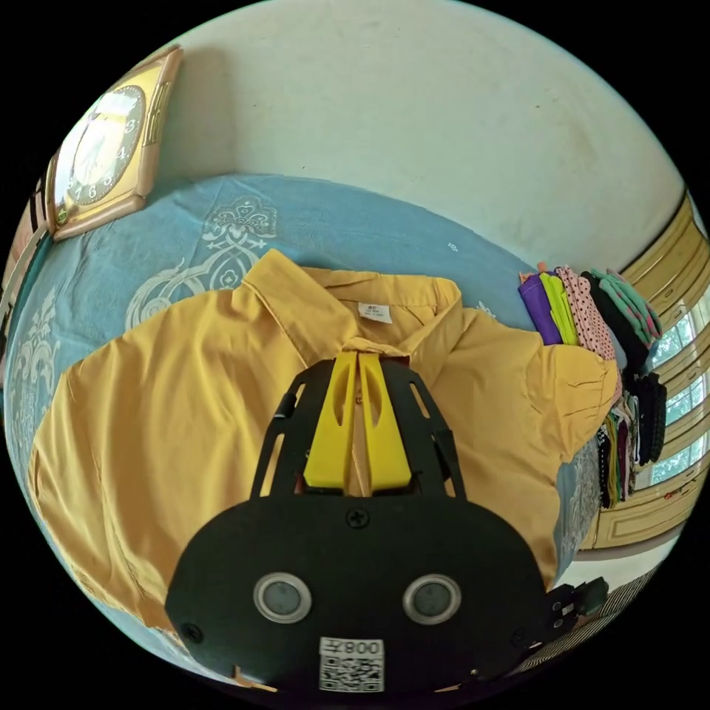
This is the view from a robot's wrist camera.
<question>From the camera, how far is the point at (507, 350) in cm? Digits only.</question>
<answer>30.0</answer>
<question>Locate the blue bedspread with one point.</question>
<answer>(244, 214)</answer>
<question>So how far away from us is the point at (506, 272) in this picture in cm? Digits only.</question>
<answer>45.1</answer>
